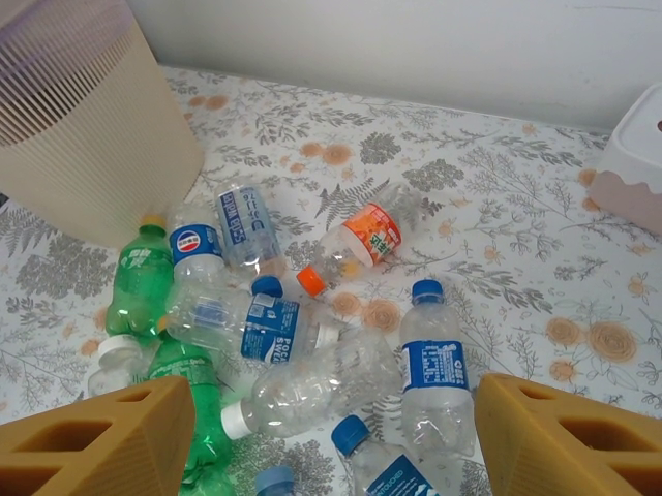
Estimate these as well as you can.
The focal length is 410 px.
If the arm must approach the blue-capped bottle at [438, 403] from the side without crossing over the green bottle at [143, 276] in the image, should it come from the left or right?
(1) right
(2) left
(1)
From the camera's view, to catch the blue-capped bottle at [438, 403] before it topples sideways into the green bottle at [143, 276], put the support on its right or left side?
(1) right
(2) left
(2)
